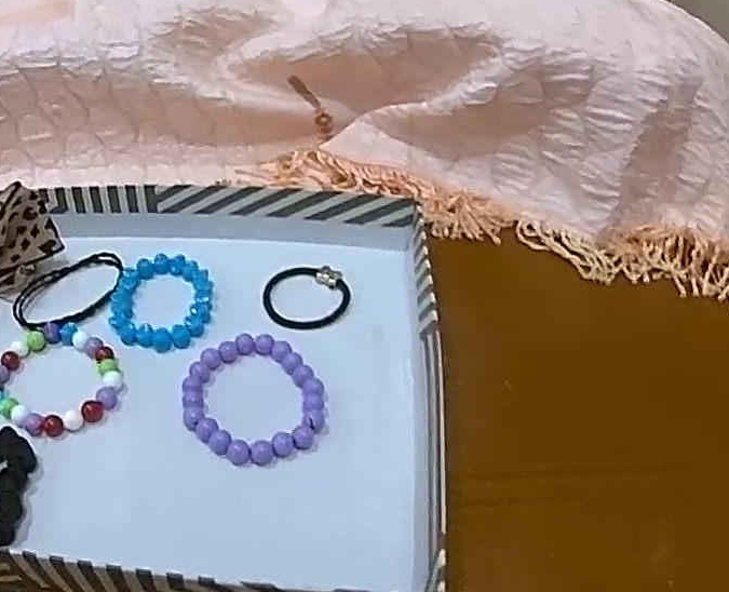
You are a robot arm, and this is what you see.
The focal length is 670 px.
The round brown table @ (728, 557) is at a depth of 9.6 in.
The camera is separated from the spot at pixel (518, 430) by 11.4 in.
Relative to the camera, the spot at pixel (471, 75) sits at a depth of 15.4 in.
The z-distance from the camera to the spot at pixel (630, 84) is 14.2 in.
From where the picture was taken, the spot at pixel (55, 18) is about 15.5 in away.
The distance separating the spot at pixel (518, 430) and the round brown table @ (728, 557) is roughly 4.5 in.
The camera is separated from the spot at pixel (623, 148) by 14.8 in.
